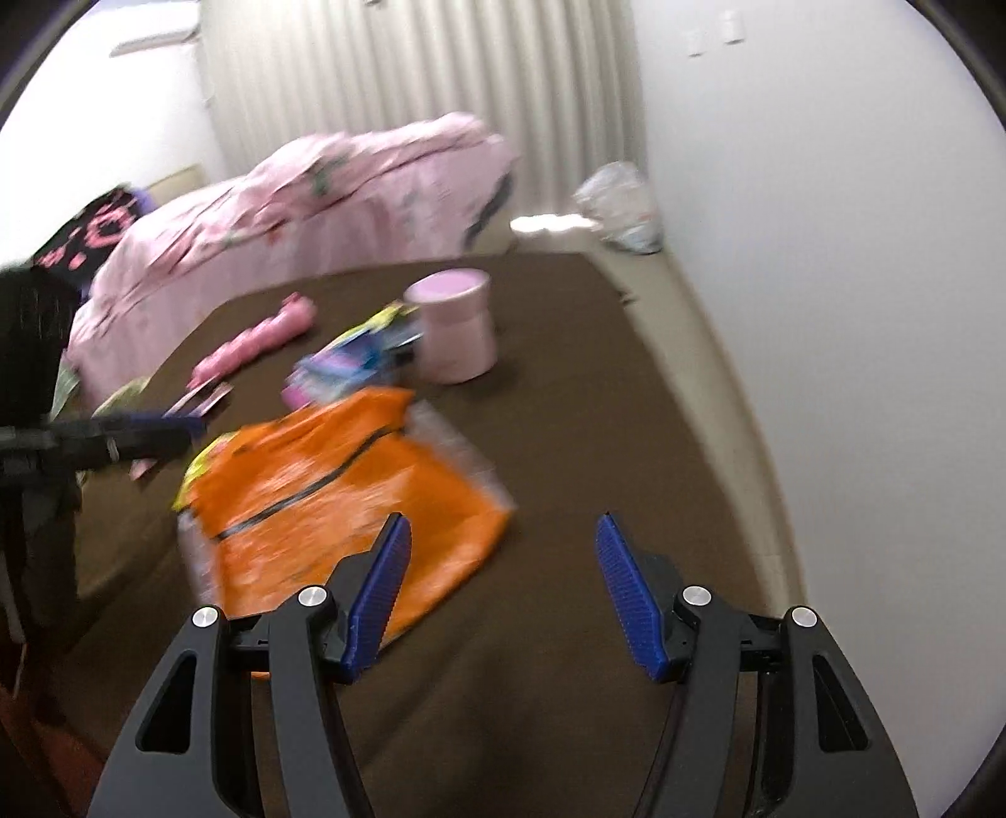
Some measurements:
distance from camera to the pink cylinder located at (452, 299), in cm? Roughly 23.8 cm.
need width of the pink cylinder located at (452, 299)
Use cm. Best guess: 4.9 cm.
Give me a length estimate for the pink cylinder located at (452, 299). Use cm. around 8.1 cm
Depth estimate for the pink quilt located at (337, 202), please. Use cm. 48.9 cm or so.
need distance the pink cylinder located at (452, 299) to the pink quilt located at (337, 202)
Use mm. Roughly 425 mm in a straight line.
